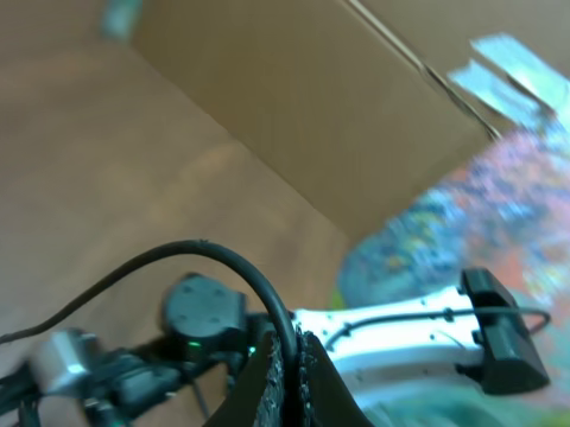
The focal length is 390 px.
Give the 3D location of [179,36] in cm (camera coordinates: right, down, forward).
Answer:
(-25.2, -42.6, 93.0)

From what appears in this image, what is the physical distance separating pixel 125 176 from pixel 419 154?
0.64 meters

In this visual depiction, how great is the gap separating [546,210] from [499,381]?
665 millimetres

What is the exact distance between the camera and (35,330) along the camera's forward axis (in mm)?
509

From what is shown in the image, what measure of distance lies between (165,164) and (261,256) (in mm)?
284

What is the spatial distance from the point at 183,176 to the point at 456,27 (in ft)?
2.05

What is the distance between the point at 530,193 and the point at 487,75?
0.985ft

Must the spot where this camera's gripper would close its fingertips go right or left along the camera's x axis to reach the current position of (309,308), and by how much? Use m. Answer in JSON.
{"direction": "right", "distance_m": 0.051}

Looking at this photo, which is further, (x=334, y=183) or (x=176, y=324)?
(x=334, y=183)

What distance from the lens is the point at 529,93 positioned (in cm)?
75.2

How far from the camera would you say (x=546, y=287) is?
95.9cm

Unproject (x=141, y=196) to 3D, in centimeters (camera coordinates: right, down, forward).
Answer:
(-27.1, -3.3, 74.1)

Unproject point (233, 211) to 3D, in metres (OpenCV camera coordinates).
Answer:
(-0.114, -0.004, 0.862)

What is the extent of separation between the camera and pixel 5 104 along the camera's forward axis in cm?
68.0

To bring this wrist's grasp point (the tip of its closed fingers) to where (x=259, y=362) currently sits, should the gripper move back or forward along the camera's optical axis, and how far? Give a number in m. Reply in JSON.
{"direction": "back", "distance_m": 0.020}

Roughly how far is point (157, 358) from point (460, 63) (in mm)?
761

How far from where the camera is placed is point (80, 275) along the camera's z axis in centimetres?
58.9

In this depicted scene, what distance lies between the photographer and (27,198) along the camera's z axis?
0.61 meters

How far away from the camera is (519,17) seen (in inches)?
27.27

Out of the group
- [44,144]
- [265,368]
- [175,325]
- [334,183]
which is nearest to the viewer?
[265,368]

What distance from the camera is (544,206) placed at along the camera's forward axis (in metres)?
0.87

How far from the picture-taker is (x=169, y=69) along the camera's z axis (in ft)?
3.24

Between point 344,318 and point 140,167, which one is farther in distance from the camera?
point 140,167

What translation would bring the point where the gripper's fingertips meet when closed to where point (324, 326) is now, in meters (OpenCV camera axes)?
(0.038, 0.079, 0.289)

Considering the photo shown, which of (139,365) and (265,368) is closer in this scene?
(265,368)

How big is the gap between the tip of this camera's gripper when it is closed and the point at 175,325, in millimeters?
244

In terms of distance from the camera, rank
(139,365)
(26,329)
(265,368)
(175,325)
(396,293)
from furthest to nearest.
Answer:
(396,293) → (26,329) → (139,365) → (175,325) → (265,368)
